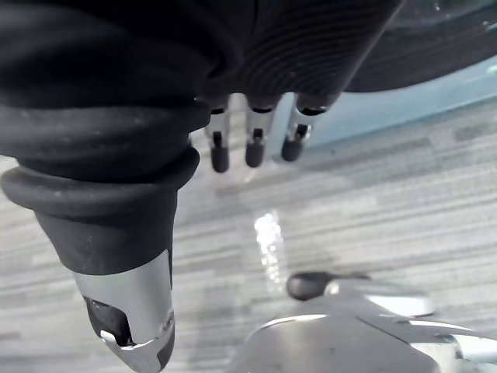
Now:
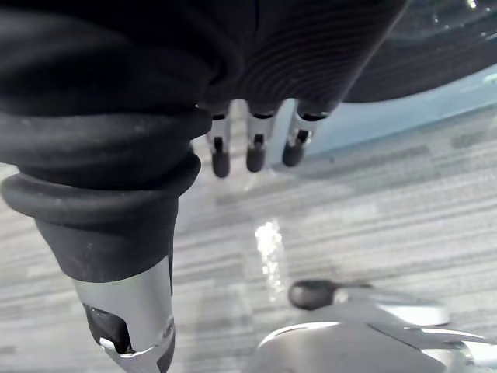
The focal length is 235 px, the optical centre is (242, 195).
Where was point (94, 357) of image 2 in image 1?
[97, 343]
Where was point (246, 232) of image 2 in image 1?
[245, 224]
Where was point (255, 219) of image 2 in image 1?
[255, 211]
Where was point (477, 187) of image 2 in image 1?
[479, 181]
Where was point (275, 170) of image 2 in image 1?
[275, 162]
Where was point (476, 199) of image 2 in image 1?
[477, 192]
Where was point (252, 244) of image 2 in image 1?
[251, 235]
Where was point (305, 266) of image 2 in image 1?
[303, 257]
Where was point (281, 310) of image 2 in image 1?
[279, 300]
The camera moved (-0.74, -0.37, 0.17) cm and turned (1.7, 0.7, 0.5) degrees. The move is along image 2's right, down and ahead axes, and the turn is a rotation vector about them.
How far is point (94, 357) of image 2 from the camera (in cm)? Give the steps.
Same point in image 1: (97, 343)
Lens distortion: small
Without the rotation = (97, 343) rotated by (-1.7, -0.7, -0.5) degrees = (91, 355)
Shift in x = 91 − 94 = -3 px, too small to triangulate
Depth ≈ 65.9 cm
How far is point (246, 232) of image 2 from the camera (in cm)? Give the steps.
Same point in image 1: (245, 224)
Lens distortion: small
Without the rotation = (245, 224) rotated by (-1.7, -0.7, -0.5) degrees = (242, 231)
Shift in x = 242 − 246 = -4 px, too small to triangulate
Depth ≈ 60.4 cm
